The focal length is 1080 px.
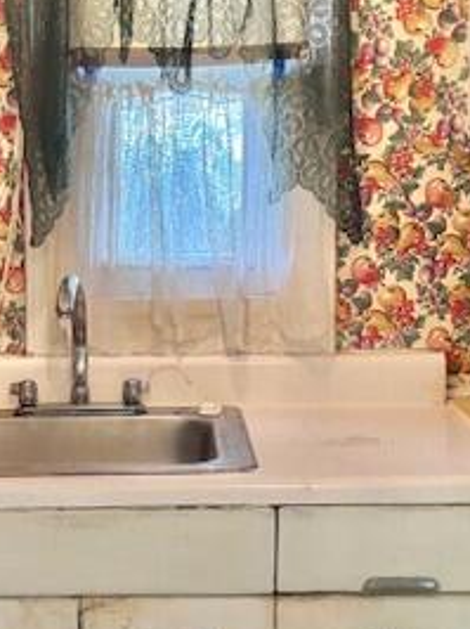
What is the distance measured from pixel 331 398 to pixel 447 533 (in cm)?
64

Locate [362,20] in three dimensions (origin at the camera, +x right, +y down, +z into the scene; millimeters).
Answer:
(269, -623, 2285)

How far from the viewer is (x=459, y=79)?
2.30 meters

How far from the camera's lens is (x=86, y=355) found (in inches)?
87.6

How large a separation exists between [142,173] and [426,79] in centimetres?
64

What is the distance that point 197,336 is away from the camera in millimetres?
2284

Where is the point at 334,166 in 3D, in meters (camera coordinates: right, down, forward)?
(0.20, -0.31, 2.24)

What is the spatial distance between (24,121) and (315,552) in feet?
3.50

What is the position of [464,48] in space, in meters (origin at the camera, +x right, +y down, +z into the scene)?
(0.48, -0.56, 2.30)

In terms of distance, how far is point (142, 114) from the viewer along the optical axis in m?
2.23

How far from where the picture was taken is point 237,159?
7.34 feet

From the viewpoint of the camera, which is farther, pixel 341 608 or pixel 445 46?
pixel 445 46

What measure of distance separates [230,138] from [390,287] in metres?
0.47

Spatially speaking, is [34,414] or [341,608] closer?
[341,608]

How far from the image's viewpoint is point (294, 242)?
7.50 ft

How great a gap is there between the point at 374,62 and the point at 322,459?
0.92 metres

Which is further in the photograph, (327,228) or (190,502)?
(327,228)

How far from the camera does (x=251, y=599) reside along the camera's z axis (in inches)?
66.4

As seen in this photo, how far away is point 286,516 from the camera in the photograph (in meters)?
1.66

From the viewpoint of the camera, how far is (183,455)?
2.17 metres

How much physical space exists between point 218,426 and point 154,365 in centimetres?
25
